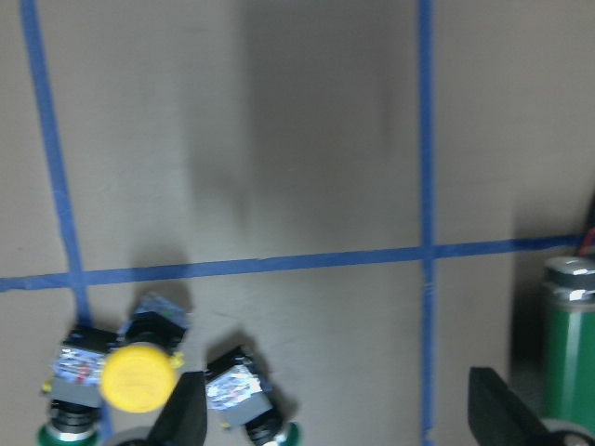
Query: Please tell me the depth of the spot at pixel [554, 216] as seen from the camera. Report lengths in m.
Result: 0.316
Query: Please tell me the depth of the spot at pixel [152, 295] as seen from the camera. Report lengths in m.
Result: 0.292
Query: Please tell me the depth of the spot at pixel [409, 258] as seen from the camera. Report lengths in m.
Result: 0.310
Query: Please tell me the depth of the spot at pixel [63, 107] as seen from the camera. Report lengths in m.
Result: 0.261
